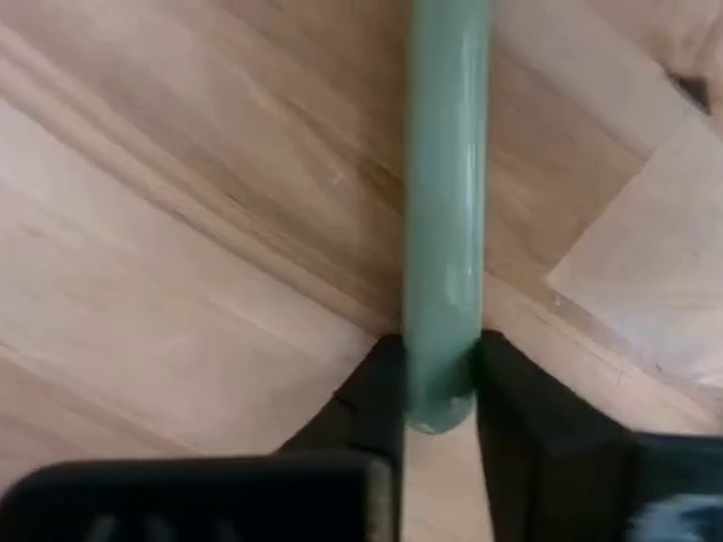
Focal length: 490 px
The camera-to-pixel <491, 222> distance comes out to 3.9 in.
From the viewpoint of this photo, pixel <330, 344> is 4.3 in away.
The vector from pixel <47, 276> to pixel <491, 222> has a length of 3.7 in.
